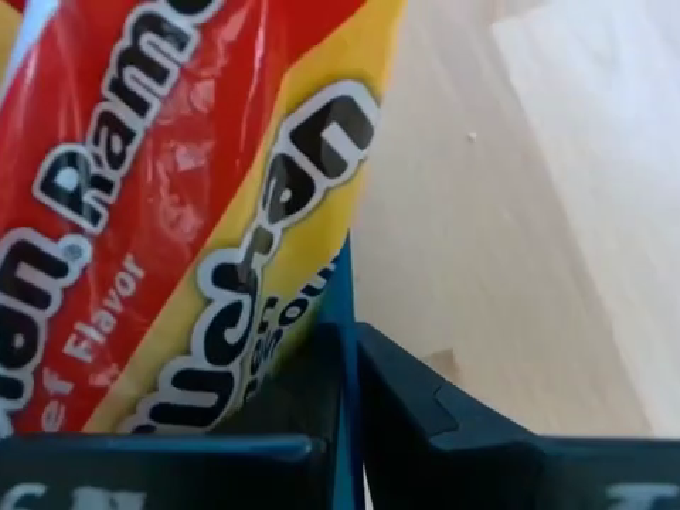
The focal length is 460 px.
Input: quick q: pixel column 594, row 248 farther from cam than pixel column 231, row 184? Return a boolean.
Output: True
Input: Pixel column 407, row 108 closer than pixel column 26, row 404? Return a boolean.
Output: False
Input: So how far away from us is pixel column 95, row 363 in this picture, in centimetres? Reply in plain English.
Output: I'd say 6.8 cm.
Input: If I'm looking through this camera, how far away is pixel column 437, row 431, in centimetres? Reply in plain English.
Output: It's roughly 6.0 cm from the lens.
Input: Can you tell how far pixel column 231, row 404 is from the camera, in centimetres? Reply in plain English.
Output: About 7.8 cm.
Input: How long would a straight line from pixel column 26, row 404 to pixel column 95, row 363 be, in centimetres? Reply in plain English.
Output: It's about 1.2 cm.
